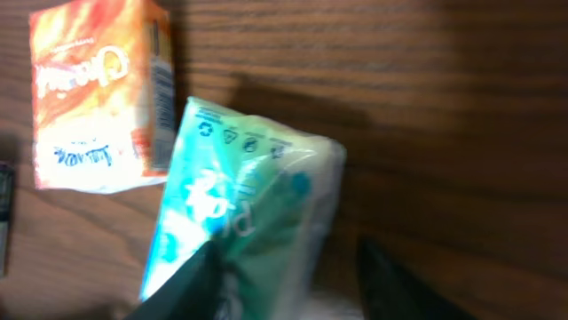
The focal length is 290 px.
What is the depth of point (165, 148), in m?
0.112
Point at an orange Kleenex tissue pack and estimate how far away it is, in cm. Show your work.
Location: (103, 79)
Edge pixels: (32, 98), (173, 93)
Apparent span = sqrt((173 - 32)^2 + (98 - 93)^2) = 141 px
True span: about 5.3 cm
Depth = focal length * true span / apparent span = 290 * 5.3 / 141 = 10.9 cm
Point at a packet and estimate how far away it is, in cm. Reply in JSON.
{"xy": [251, 192], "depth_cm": 7.6}
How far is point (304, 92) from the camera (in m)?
0.108
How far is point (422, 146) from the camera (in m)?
0.095
